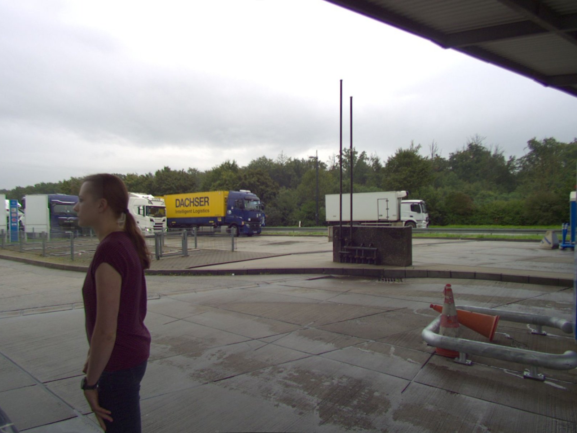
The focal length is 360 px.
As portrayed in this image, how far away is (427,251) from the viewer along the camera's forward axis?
16.5 meters

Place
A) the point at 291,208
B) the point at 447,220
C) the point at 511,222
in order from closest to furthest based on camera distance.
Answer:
the point at 511,222 < the point at 447,220 < the point at 291,208

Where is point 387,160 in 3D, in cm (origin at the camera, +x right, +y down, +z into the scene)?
(1240, -679, 4623)

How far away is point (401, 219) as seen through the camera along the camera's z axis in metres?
36.0

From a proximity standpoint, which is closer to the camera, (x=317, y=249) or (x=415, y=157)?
(x=317, y=249)

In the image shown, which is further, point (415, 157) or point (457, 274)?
point (415, 157)

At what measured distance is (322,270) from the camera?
376 inches

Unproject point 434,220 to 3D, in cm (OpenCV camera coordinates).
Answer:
(1668, 45, 4280)

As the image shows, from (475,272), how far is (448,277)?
0.58 m

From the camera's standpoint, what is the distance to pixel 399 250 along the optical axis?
9.83 metres

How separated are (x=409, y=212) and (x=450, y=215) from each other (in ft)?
31.1

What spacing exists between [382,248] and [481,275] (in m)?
2.38

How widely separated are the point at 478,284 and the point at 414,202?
28.9 metres

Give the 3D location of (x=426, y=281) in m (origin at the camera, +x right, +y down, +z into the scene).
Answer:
(3.11, 1.44, 8.39)

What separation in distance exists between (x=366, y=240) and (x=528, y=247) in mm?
11886

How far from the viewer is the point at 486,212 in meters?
41.5

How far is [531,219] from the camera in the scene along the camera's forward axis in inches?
1524

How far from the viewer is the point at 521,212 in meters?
39.5

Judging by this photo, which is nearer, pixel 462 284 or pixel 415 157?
pixel 462 284

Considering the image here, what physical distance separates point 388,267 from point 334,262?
1.71m

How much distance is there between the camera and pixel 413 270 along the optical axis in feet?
30.2

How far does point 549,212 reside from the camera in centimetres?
3698

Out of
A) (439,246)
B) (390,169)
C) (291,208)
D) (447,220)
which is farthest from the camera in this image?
(291,208)
